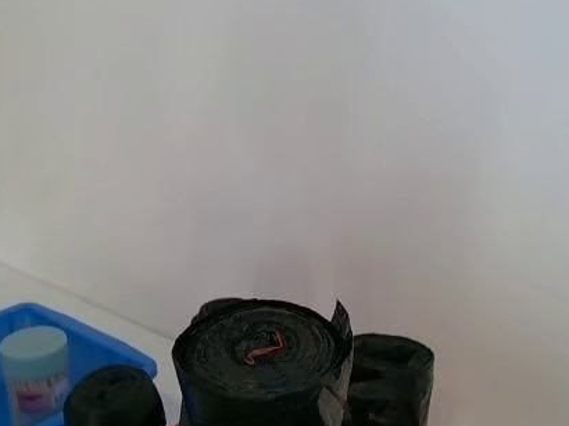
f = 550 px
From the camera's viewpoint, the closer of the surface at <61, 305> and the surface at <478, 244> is the surface at <478, 244>.
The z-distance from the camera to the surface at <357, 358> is 268mm.
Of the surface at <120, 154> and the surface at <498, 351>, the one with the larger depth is the surface at <120, 154>.
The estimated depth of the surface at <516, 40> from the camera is 352mm.
